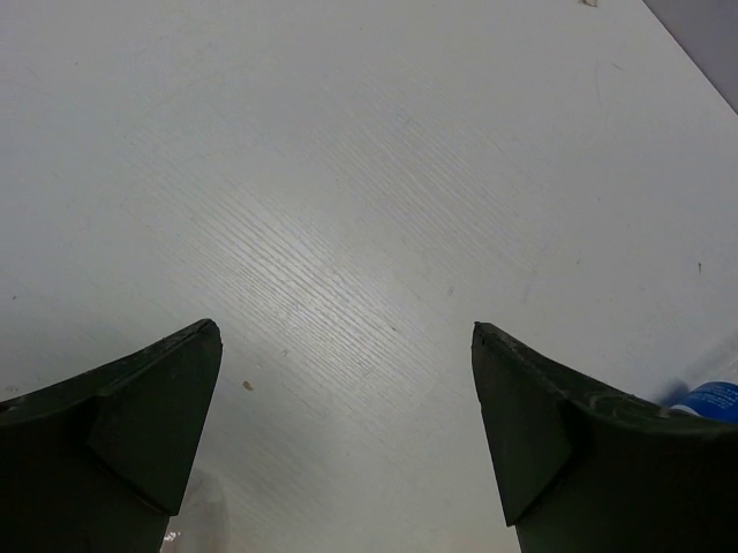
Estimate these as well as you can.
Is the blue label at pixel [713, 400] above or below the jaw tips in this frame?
In the frame, the blue label at pixel [713, 400] is below the jaw tips.
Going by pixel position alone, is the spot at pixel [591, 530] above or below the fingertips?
The spot at pixel [591, 530] appears below the fingertips in the image.
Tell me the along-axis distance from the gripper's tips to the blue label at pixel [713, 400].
Approximately 6.5 centimetres.
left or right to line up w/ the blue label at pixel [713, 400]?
My answer: right.
